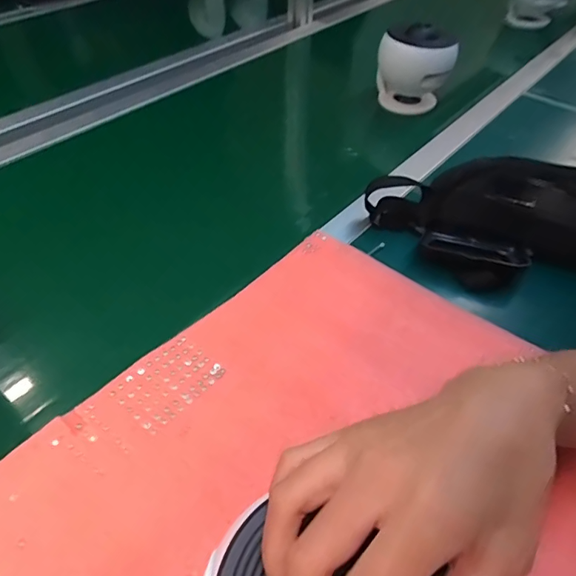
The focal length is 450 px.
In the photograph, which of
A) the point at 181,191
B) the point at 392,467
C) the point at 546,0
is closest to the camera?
the point at 392,467

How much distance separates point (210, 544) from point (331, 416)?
4.91 inches

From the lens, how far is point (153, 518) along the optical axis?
0.306 metres

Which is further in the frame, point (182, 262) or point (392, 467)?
point (182, 262)

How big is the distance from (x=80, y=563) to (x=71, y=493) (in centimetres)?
4.7

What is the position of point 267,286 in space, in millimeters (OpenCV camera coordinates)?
(-21, -1, 460)

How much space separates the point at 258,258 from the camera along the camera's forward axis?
1312mm

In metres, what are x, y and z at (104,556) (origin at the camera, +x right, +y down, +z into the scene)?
(-0.118, 0.172, 0.291)

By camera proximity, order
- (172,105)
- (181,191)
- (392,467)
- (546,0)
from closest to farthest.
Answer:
(392,467), (546,0), (172,105), (181,191)

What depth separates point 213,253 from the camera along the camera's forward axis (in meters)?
1.347

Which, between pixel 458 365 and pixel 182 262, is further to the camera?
pixel 182 262

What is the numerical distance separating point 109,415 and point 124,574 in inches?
4.48

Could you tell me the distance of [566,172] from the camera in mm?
500

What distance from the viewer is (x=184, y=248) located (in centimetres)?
133.9

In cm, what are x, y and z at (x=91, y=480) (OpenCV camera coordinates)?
(-14.1, 13.7, 32.4)

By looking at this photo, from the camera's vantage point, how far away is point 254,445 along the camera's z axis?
0.338 meters

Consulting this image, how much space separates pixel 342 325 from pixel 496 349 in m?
0.139

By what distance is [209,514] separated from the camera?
0.309m

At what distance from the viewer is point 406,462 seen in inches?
6.65

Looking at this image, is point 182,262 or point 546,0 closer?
point 546,0

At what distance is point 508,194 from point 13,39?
1240 millimetres

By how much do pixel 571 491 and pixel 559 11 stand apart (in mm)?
992

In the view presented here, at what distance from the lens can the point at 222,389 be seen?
0.376 m
